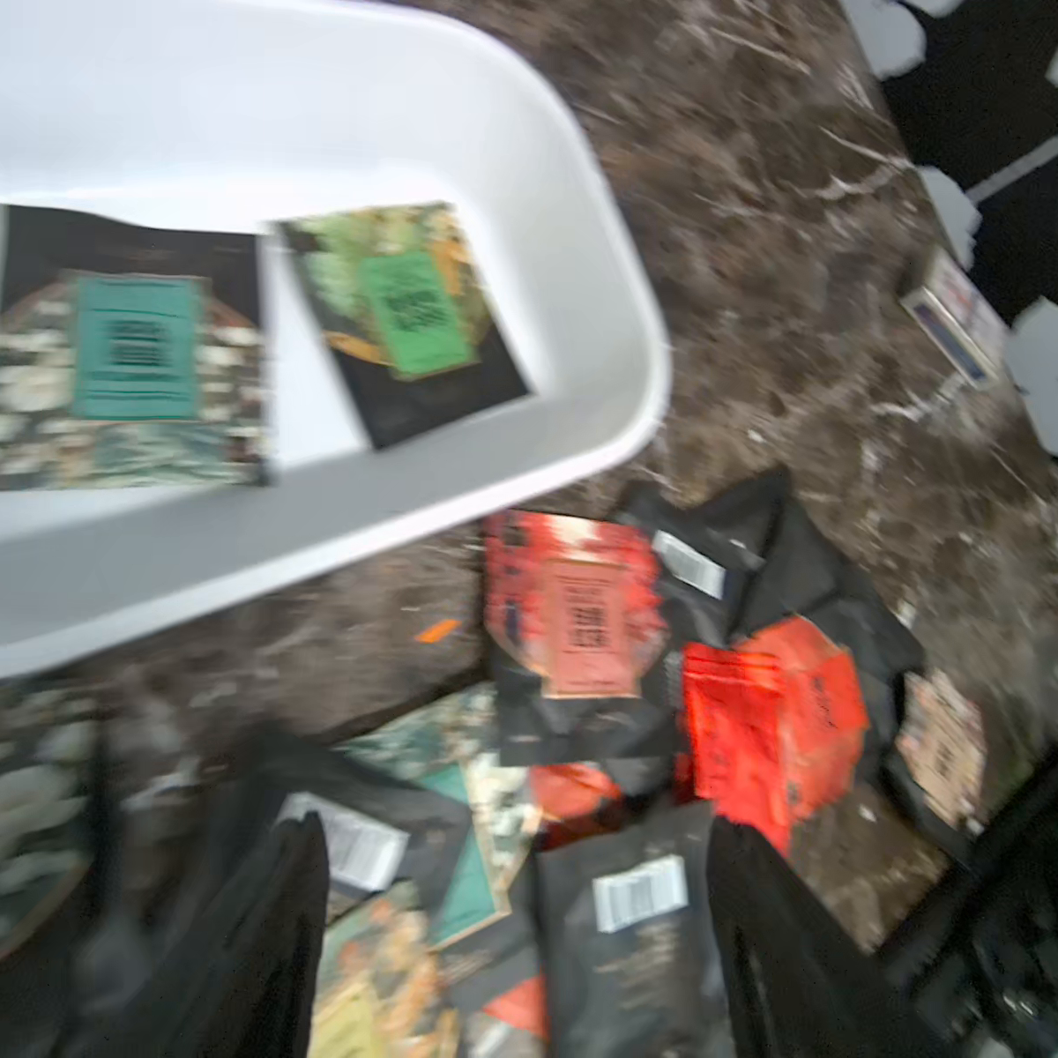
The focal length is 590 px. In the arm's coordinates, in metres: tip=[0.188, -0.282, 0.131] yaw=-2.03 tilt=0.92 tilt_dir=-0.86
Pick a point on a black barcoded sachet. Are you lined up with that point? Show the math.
Black barcoded sachet: pixel (624, 917)
Where the gripper would land if lowered straight down: (378, 799)
Gap right in the picture: about 0.092 m
Gap up in the picture: about -0.039 m
Picture right, in the arm's axes = (cos(yaw), sin(yaw)) = (cos(-2.03), sin(-2.03)) = (-0.443, -0.896)
Picture up, in the arm's axes = (-sin(yaw), cos(yaw)) = (0.896, -0.443)
Move = gap right * picture right + gap up * picture up = 0.092 * (-0.443, -0.896) + (-0.039) * (0.896, -0.443) = (-0.076, -0.065) m
Goal = tip + move = (0.188, -0.282) + (-0.076, -0.065) = (0.112, -0.347) m
Length of the move = sqrt((-0.076)^2 + (-0.065)^2) = 0.100 m
Lined up (within 0.02 m)? 0.100 >= 0.02, so no
